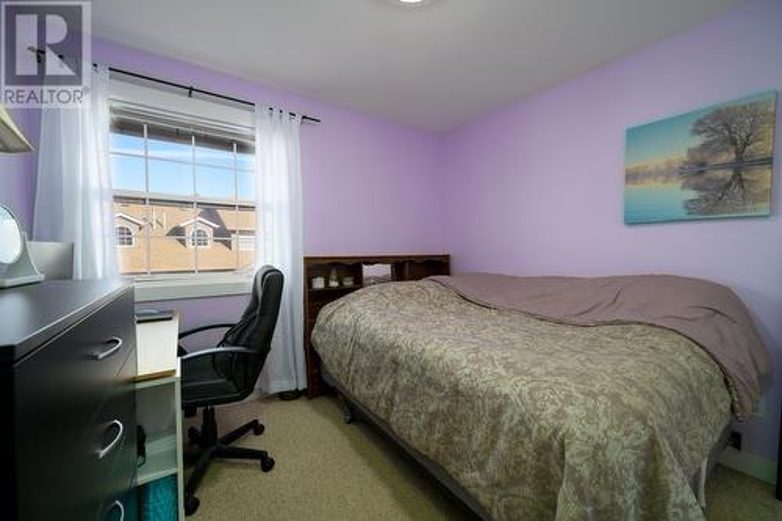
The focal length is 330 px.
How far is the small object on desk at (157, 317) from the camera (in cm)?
202.0
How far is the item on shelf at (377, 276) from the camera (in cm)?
308.4
